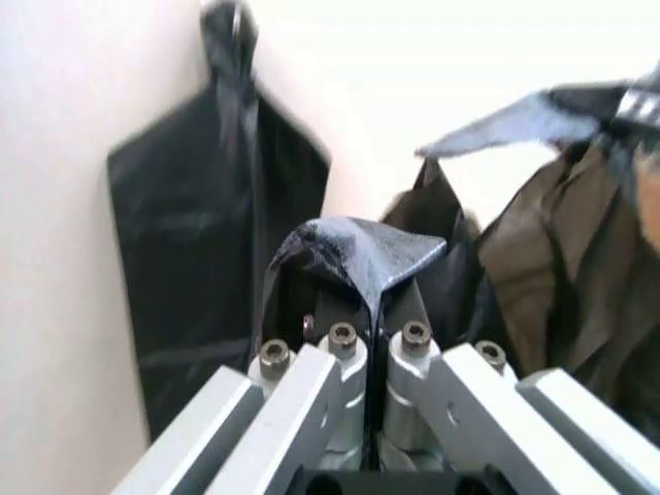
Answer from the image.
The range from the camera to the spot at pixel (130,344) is 406 millimeters.
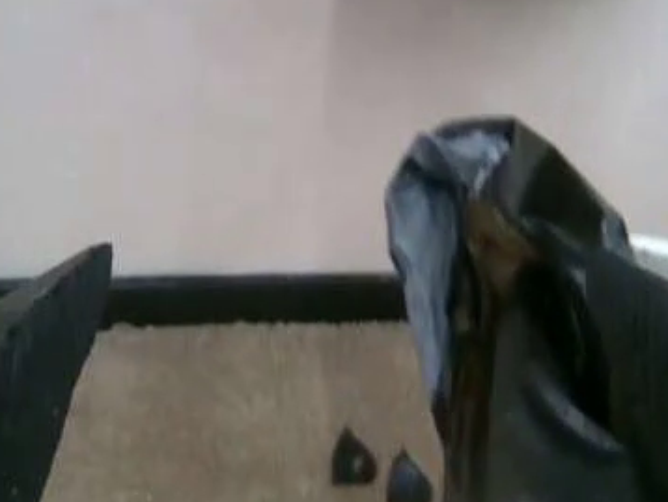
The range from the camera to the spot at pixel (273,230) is 597 millimeters.
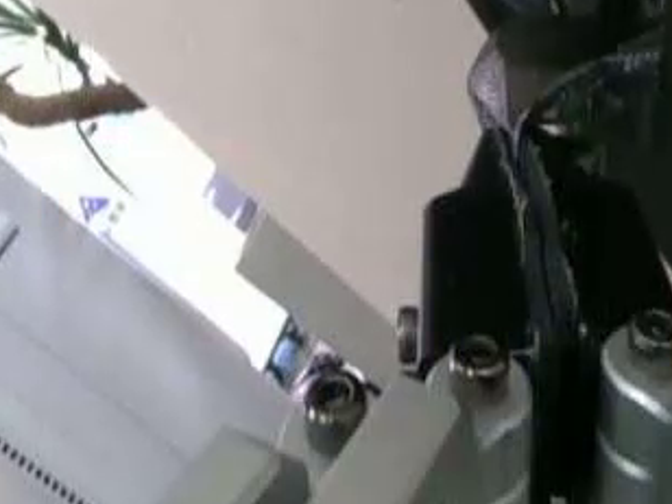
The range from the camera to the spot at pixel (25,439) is 1213 millimeters.
